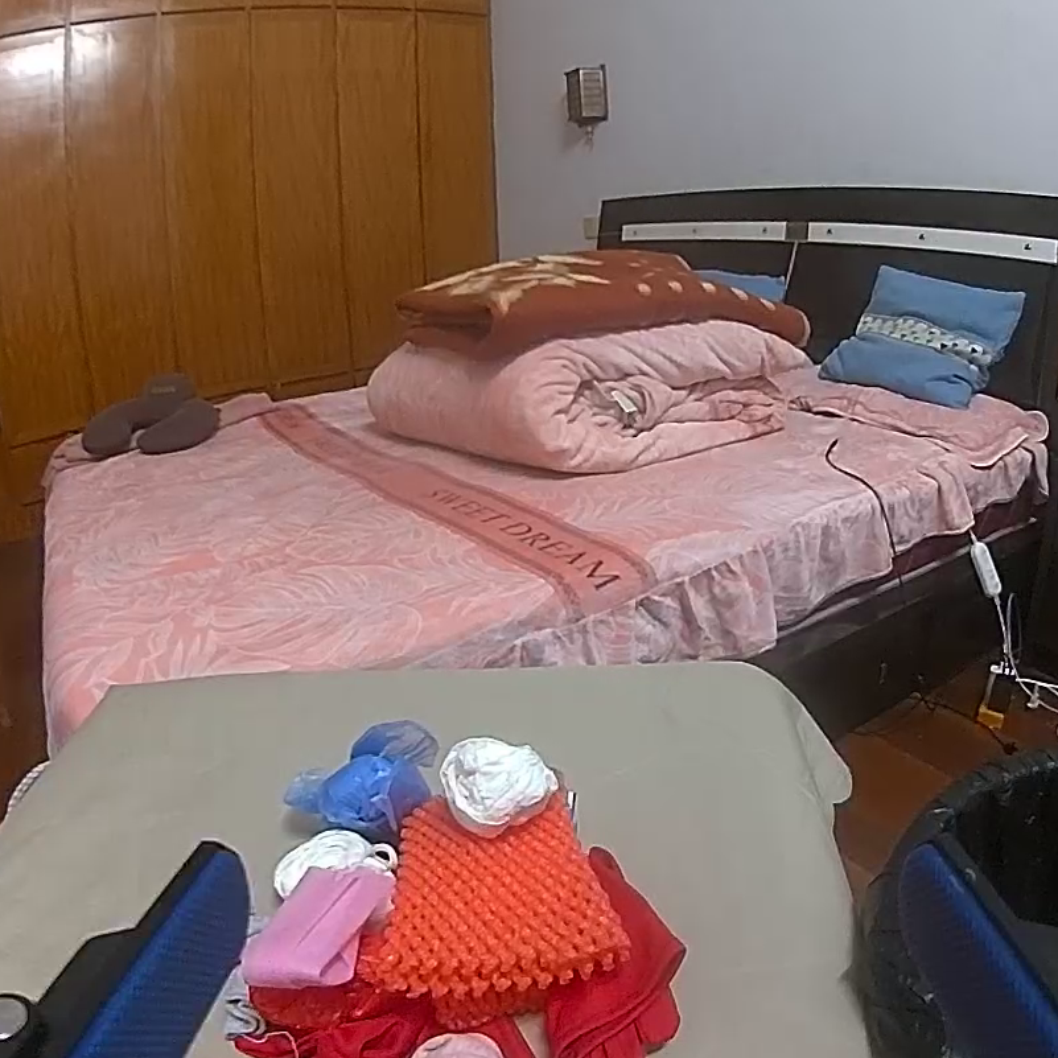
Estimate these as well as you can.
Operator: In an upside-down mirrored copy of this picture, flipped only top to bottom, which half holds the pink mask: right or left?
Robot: Left.
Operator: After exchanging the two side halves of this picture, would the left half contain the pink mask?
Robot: No.
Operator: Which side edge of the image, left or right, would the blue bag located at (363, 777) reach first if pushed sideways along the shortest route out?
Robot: Left.
